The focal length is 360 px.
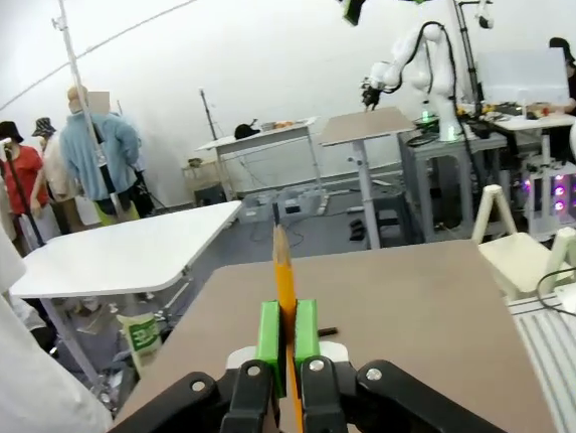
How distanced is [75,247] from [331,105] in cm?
320.8

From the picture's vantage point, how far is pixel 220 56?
3.92 m

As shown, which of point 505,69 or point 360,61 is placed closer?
point 505,69

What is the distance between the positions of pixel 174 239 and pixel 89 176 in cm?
170.8

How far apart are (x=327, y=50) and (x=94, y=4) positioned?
3188 millimetres

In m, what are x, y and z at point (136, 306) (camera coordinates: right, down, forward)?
(-1.231, 0.722, 2.715)

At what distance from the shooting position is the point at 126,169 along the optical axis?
2.52m

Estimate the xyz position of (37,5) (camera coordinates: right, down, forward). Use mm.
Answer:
(-3734, -3192, 3852)

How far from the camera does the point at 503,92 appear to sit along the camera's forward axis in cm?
198.9

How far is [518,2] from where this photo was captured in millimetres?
2957

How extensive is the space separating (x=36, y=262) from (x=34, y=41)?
15.818 ft

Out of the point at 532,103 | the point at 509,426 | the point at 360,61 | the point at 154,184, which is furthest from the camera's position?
the point at 154,184

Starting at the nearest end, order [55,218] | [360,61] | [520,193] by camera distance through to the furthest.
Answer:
1. [520,193]
2. [55,218]
3. [360,61]

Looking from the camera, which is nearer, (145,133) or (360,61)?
(360,61)

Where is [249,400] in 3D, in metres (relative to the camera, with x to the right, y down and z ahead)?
(-0.011, 0.053, 0.096)

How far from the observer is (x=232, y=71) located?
3.97 metres

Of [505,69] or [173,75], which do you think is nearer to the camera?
[505,69]

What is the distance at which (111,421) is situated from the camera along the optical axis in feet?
1.94

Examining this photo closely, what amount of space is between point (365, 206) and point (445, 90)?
909mm

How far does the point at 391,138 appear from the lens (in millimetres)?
4059

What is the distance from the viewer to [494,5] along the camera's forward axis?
305.5cm

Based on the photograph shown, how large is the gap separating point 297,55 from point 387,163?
163.0 centimetres

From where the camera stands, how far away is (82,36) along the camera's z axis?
4022 millimetres
